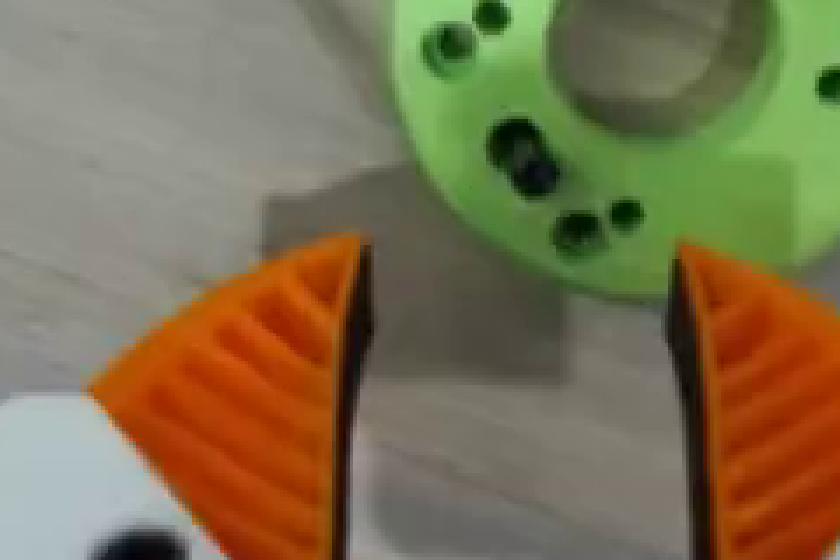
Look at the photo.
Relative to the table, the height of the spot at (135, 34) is 0 mm.
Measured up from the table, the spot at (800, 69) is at 20 mm.
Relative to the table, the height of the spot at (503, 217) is 20 mm.
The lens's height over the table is 224 mm.
